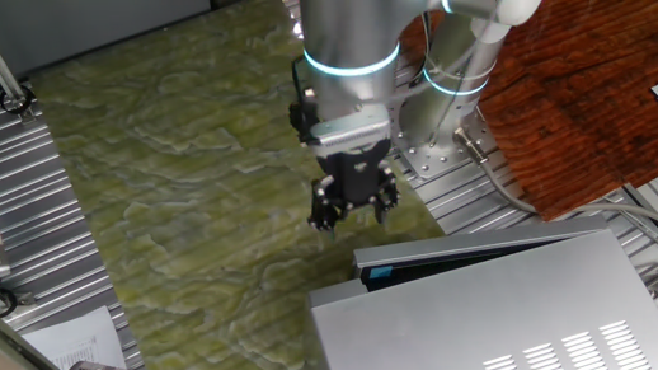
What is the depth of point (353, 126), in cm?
64.8
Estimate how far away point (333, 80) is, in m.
0.613
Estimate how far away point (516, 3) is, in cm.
55.6
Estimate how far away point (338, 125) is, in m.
0.649
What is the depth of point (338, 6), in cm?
53.4
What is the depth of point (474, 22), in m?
0.930
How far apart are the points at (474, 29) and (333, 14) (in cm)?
48.6
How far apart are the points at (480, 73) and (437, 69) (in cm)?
7.6
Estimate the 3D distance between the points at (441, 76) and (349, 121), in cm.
49.1
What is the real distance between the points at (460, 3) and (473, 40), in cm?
40.5
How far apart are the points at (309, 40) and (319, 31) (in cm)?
2.3
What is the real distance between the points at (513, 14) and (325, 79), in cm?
19.4
